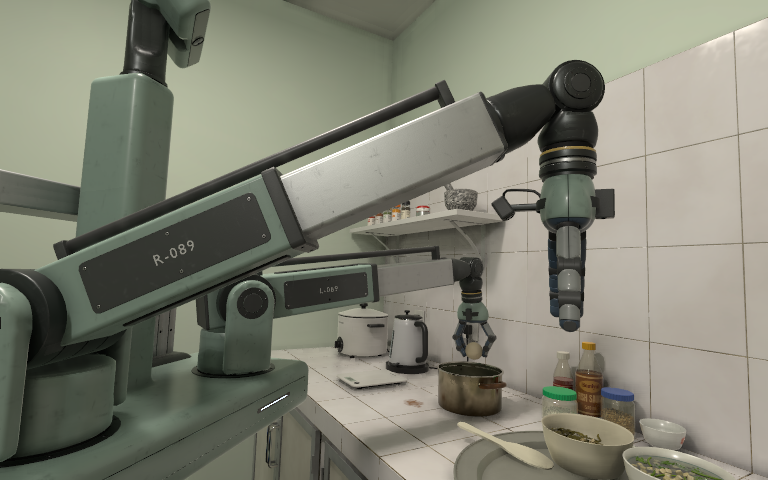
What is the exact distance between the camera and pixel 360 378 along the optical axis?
1423 mm

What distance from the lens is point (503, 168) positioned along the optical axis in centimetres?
154.1

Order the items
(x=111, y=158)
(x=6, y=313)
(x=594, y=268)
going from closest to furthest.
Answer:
(x=6, y=313)
(x=111, y=158)
(x=594, y=268)

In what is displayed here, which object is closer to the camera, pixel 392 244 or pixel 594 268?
pixel 594 268

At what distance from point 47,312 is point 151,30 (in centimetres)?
50.1

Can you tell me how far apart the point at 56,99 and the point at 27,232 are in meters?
0.541

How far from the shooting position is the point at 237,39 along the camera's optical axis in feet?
6.424

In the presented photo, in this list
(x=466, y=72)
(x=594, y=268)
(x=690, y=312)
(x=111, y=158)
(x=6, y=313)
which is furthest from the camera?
(x=466, y=72)

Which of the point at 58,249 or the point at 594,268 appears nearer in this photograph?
the point at 58,249

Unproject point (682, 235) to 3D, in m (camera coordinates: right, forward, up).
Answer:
(0.746, 0.996, 0.011)

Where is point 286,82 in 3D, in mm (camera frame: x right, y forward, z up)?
(-507, 2068, 818)

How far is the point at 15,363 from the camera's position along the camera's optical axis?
0.361 meters

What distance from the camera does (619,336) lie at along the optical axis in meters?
1.112

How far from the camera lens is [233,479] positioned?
1.837 meters

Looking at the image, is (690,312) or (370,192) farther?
(690,312)

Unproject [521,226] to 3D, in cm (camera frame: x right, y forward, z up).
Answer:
(49.9, 144.4, 4.9)

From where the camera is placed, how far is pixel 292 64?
209.0 cm

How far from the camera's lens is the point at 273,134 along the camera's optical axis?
79.50 inches

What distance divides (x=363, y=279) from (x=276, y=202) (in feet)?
1.637

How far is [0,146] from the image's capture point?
150.5 centimetres

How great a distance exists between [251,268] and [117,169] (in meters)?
0.348

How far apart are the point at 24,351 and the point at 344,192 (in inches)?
13.14

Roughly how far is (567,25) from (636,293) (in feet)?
2.975
